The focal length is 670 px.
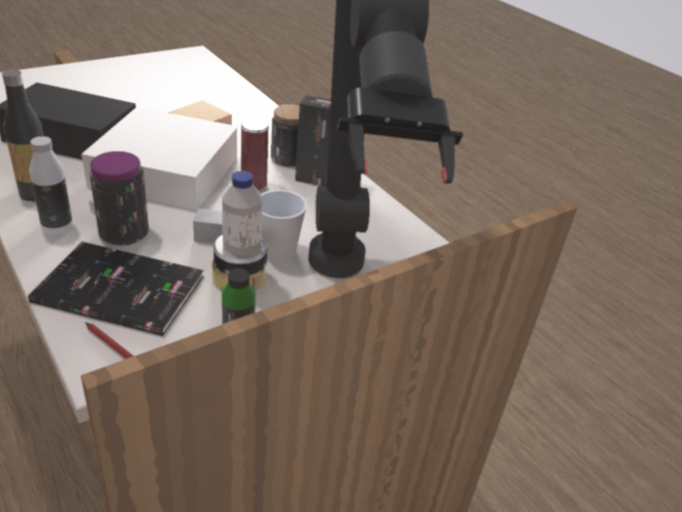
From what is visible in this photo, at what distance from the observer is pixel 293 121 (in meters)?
1.329

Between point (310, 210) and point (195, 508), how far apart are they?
0.602 m

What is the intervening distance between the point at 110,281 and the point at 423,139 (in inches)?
22.93

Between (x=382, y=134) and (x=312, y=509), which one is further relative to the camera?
(x=312, y=509)

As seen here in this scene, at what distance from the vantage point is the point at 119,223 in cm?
109.5

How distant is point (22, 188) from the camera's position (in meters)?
1.193

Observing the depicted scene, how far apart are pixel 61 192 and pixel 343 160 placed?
0.473 m

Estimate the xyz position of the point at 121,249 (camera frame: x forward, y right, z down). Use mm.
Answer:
(1121, -369, -11)

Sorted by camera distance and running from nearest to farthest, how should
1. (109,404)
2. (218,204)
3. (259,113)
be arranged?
(109,404) < (218,204) < (259,113)

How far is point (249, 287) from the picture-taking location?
0.938 metres

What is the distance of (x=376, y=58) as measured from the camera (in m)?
0.700

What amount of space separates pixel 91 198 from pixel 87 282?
225mm

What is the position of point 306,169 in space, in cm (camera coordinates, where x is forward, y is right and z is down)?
(132.8, -6.8, -17.2)

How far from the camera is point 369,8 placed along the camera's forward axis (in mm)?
743

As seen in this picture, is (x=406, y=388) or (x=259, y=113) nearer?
(x=406, y=388)

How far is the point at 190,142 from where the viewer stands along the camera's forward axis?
1288mm

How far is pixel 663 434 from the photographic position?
2138mm

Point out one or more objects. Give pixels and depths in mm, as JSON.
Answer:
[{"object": "book", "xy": [119, 288], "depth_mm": 1023}, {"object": "cup", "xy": [282, 228], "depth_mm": 1082}, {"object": "can", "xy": [255, 151], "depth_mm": 1247}, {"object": "bottle", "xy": [242, 216], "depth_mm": 981}]
